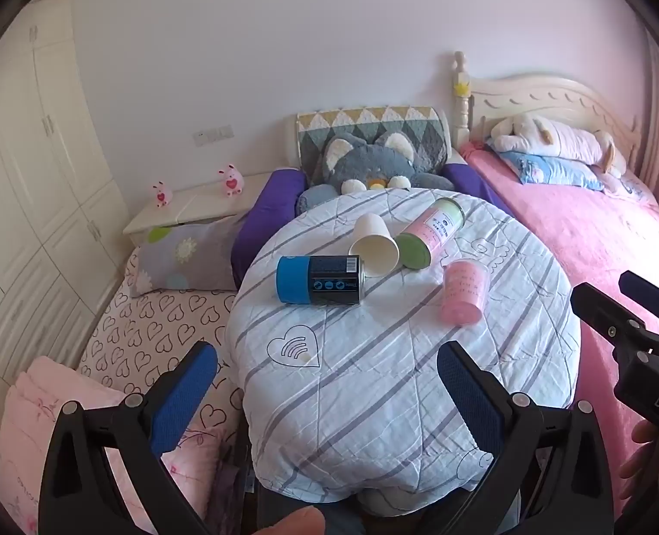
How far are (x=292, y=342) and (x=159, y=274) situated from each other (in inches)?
41.04

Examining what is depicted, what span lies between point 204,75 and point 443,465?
5.518 ft

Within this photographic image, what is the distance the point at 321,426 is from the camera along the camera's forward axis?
248 millimetres

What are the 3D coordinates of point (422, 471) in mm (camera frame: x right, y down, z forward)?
(94, 205, 199)

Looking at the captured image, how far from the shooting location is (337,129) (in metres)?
1.074

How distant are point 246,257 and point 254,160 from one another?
0.857 metres

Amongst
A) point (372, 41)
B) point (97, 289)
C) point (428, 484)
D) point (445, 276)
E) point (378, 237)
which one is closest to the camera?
point (428, 484)

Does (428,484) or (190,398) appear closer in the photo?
(190,398)

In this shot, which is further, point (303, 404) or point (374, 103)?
point (374, 103)

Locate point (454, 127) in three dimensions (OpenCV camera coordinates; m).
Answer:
(0.646, -0.720, 1.133)

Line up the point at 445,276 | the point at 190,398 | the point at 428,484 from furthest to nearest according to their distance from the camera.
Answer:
the point at 445,276 > the point at 428,484 > the point at 190,398

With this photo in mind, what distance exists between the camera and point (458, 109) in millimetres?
1050

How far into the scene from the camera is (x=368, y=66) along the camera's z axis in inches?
39.44

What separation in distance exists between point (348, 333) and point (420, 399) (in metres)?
0.124

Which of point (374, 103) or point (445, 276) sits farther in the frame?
point (374, 103)

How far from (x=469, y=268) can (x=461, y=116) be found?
1.178 metres

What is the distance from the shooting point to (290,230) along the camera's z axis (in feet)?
1.708

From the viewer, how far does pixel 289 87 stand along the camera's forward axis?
110.1 centimetres

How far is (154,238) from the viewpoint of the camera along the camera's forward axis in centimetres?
114.6

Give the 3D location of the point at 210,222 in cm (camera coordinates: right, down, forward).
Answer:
(-58.1, -22.1, 120.1)

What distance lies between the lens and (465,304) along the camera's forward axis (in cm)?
28.4

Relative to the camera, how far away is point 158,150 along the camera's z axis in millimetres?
1323

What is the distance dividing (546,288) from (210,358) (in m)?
0.457
